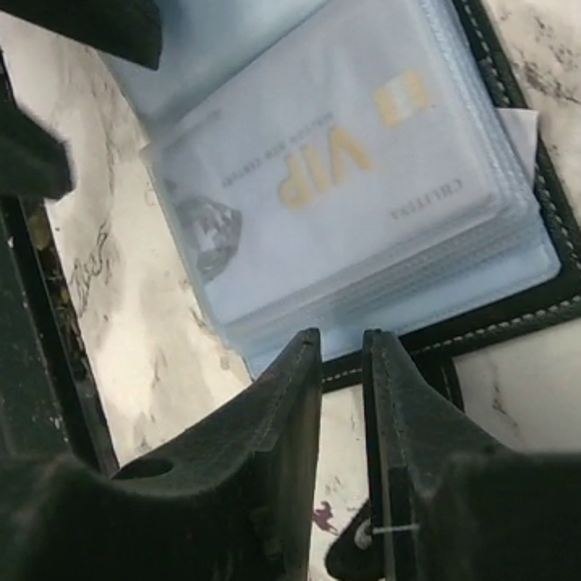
how far left or right do the fingers have to go to be in line with the black card holder at (x=568, y=296) Answer: 48 mm right
